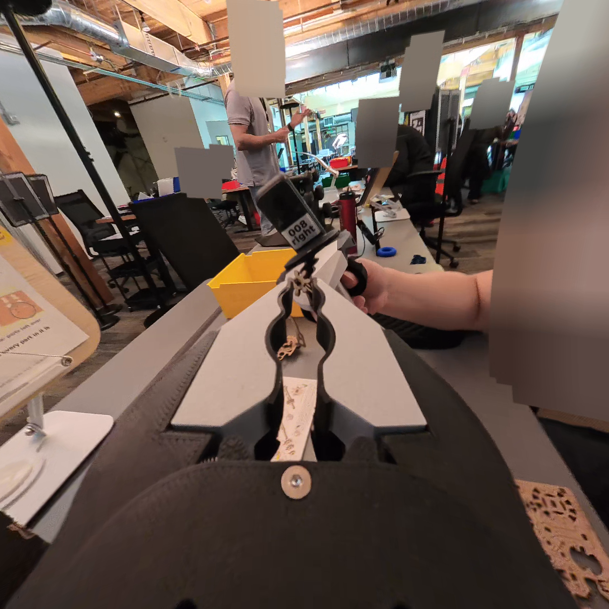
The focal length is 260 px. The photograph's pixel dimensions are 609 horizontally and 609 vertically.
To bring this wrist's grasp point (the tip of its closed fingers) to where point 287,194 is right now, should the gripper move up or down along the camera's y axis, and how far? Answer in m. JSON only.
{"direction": "up", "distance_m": 0.105}

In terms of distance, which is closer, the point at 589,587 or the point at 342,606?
the point at 342,606

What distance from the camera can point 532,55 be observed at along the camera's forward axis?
15.438 feet

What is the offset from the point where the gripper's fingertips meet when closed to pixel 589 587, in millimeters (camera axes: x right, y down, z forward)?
(221, 233, 45)

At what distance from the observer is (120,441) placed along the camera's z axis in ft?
0.201

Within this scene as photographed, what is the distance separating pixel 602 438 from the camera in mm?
414

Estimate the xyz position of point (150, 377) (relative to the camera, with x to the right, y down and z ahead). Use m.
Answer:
(-0.297, 0.141, 0.492)

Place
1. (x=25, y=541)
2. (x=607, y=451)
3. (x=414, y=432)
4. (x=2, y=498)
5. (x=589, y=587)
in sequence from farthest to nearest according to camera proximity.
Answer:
(x=607, y=451) > (x=2, y=498) > (x=25, y=541) > (x=589, y=587) > (x=414, y=432)

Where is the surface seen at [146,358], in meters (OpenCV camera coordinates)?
(-0.341, 0.116, 0.551)

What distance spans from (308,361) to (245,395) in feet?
1.317

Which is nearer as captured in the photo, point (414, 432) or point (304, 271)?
point (414, 432)

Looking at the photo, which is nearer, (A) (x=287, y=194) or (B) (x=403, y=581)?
(B) (x=403, y=581)

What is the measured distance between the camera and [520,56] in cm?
475.5

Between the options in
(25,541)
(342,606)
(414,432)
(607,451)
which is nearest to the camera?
(342,606)

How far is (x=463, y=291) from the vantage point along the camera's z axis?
1.339 ft

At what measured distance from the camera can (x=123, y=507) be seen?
0.050 meters

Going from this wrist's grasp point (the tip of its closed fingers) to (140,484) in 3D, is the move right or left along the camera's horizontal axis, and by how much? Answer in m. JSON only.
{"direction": "left", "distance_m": 0.034}

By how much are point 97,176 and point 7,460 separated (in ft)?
5.906

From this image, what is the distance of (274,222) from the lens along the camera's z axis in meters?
0.295

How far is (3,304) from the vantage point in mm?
309

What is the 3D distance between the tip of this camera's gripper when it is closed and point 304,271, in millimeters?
76

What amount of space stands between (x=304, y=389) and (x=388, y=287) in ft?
0.669

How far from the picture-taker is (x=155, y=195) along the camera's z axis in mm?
2143

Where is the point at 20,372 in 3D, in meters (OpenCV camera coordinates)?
(-0.332, 0.080, 0.299)

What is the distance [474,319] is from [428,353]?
0.092 meters

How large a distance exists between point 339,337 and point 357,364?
0.014 m

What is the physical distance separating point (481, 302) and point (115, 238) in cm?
253.7
